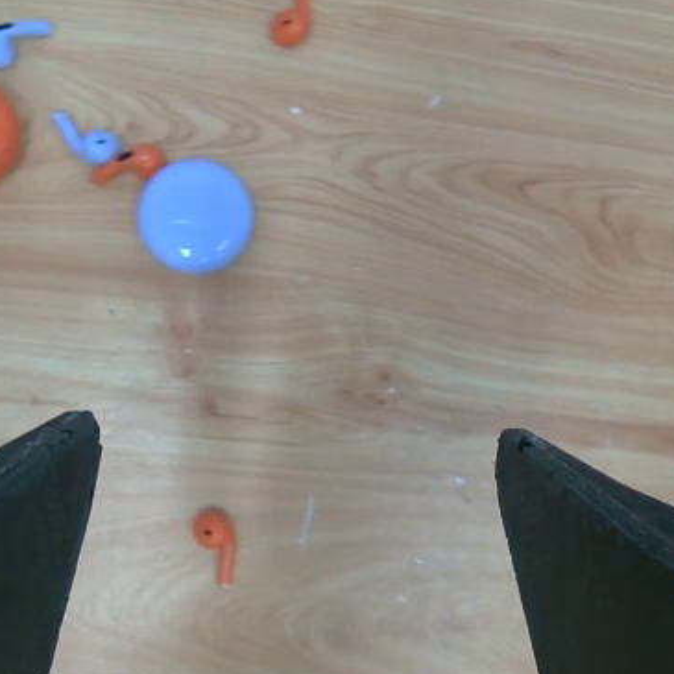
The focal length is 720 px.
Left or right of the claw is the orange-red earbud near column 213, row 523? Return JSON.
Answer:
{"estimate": "left"}
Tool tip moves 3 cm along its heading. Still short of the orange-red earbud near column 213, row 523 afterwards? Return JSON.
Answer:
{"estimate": true}
